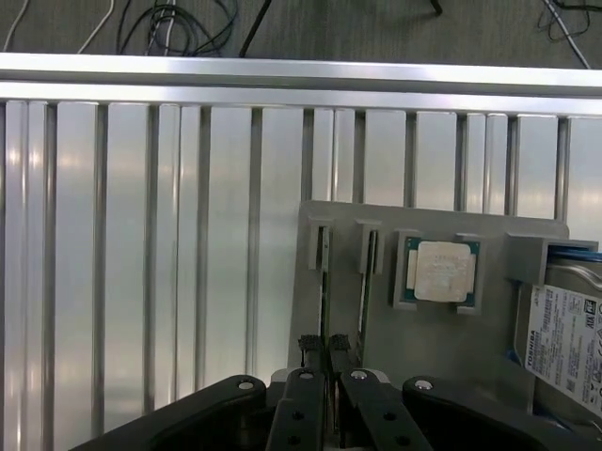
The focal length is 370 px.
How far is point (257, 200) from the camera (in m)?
0.288
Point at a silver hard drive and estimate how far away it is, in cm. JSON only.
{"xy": [564, 342], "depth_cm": 22.2}
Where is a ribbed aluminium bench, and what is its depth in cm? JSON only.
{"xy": [142, 235], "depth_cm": 28.5}
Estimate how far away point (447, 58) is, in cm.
112.6
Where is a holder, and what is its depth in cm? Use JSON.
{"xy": [423, 348], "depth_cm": 28.1}
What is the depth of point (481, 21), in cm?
112.9
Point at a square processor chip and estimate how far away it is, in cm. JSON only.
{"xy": [442, 272], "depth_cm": 26.6}
